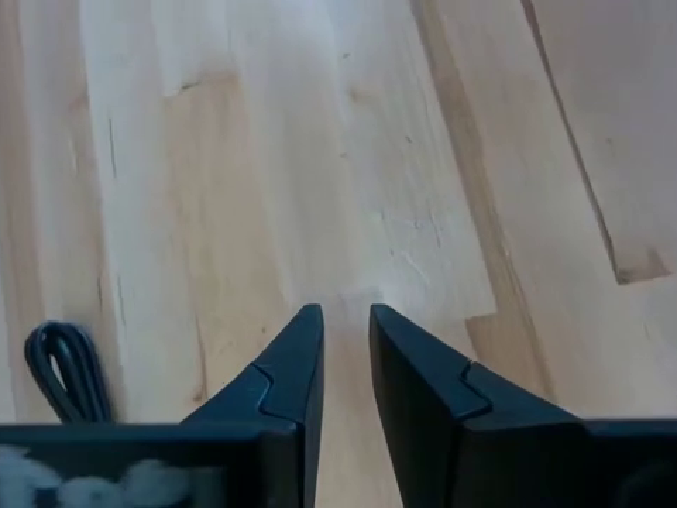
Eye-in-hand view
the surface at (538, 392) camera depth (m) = 0.176
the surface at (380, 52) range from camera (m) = 0.209
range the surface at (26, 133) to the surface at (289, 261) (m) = 0.182
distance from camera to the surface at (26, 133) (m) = 0.255
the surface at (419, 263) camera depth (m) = 0.193
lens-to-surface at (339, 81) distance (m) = 0.212
